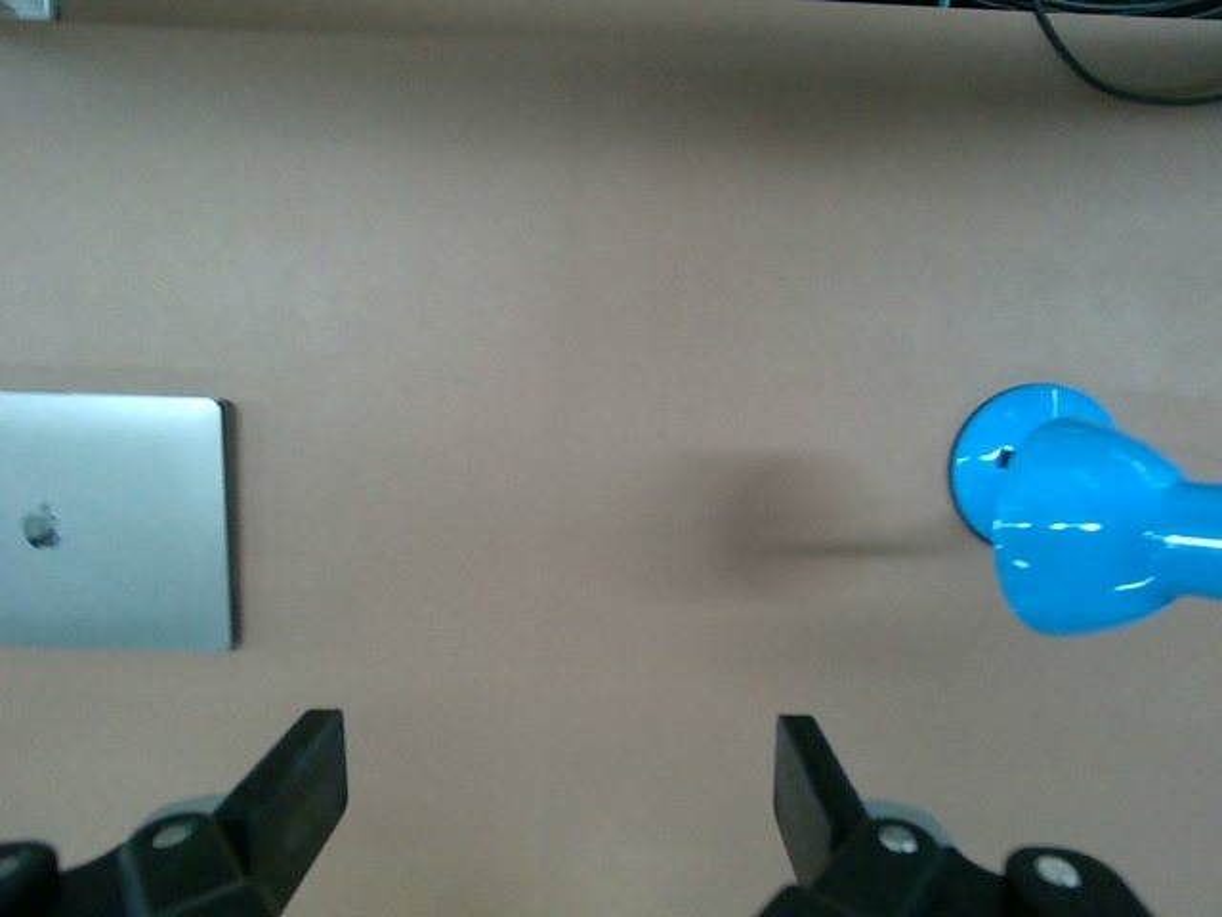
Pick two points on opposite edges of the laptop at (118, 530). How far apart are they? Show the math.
Physical size ≈ 21.0 cm
Endpoints: (118, 396), (118, 648)
Size in the image = 648 - 396 = 252 px
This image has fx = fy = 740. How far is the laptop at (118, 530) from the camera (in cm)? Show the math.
Distance from the camera = focal length * physical size / size in the image = 740 * 21.0 / 252 = 61.7 cm
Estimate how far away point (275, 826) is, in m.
0.119
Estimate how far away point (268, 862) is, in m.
0.117
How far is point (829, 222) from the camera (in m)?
0.589
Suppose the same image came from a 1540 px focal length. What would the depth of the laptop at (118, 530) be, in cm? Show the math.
Distance from the camera = focal length * physical size / size in the image = 1540 * 21.0 / 252 = 128.3 cm
